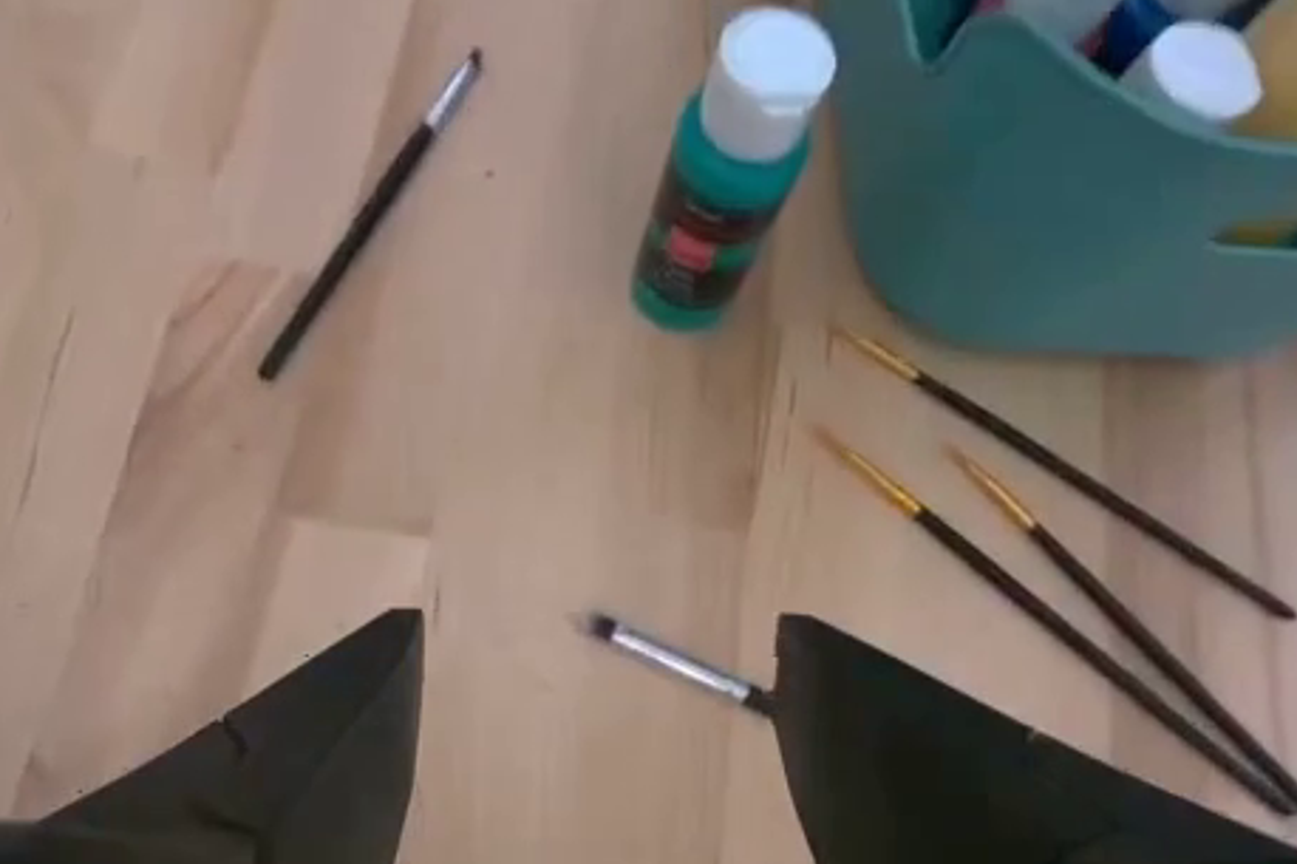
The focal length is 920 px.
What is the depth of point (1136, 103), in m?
0.180
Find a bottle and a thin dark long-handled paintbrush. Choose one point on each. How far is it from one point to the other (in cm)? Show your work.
Bottle: pixel (746, 117), depth ≈ 20.8 cm
Thin dark long-handled paintbrush: pixel (984, 567), depth ≈ 27.3 cm
Gap across the image ≈ 13.8 cm
Depth gap = 27.3 - 20.8 = 6.5 cm
Distance = √(gap across the image² + depth gap²) = √(13.8² + 6.5²) = 15.3 cm
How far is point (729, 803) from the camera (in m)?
0.248
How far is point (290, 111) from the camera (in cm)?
31.2
